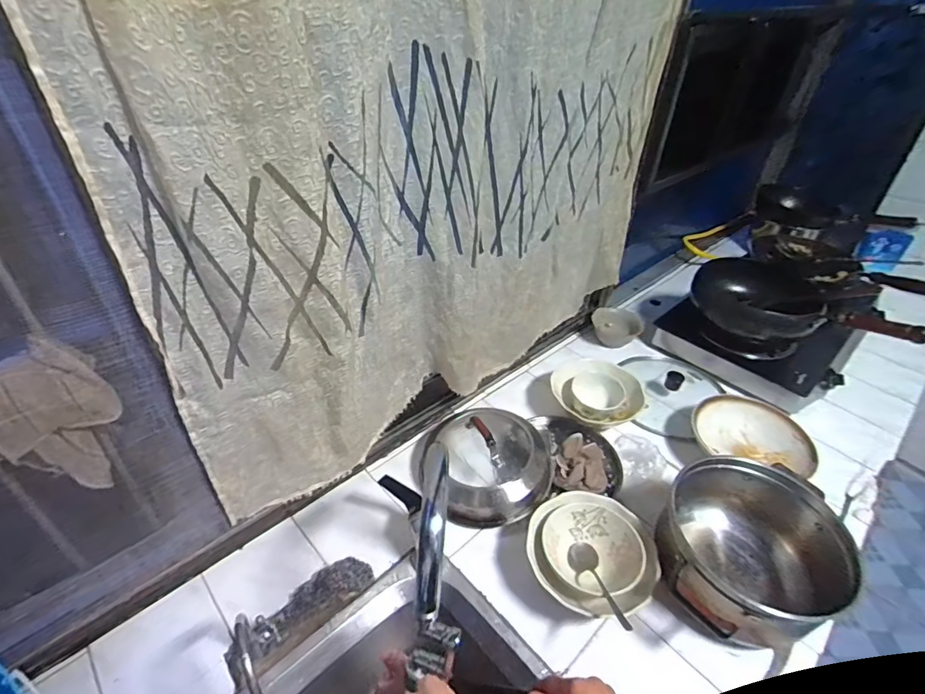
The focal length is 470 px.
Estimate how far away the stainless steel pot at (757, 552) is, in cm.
70.9
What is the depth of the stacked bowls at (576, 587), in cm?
70.7
